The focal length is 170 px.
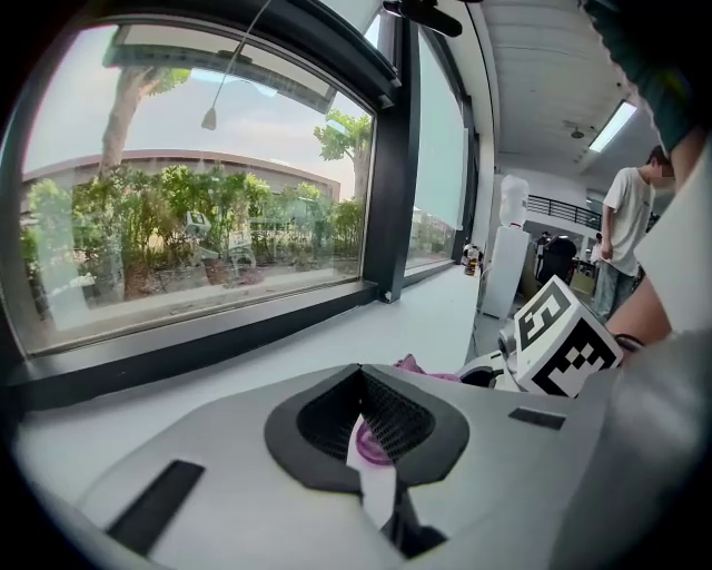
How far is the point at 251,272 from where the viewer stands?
0.319 metres

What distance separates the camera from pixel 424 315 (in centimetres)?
47.1

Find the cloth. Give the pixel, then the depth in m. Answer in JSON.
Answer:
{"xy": [412, 365], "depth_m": 0.176}

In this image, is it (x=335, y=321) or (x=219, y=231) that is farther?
(x=335, y=321)

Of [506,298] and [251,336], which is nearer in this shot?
[251,336]

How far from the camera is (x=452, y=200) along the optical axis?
1.277m

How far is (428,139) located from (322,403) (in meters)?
1.116

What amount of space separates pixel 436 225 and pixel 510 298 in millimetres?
1092

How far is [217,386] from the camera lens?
0.559 feet

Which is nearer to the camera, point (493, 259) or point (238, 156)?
point (238, 156)

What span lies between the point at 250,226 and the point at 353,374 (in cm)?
33.7

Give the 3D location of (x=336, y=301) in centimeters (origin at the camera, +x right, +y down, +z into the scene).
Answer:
(-5.1, 4.7, 39.7)

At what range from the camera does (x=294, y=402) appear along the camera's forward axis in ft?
0.200

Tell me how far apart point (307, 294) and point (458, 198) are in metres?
1.803

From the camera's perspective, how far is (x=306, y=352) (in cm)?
27.7

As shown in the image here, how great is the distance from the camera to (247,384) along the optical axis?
7.50 inches

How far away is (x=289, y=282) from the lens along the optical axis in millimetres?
394

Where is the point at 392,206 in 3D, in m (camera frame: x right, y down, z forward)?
(0.098, -0.215, 0.451)
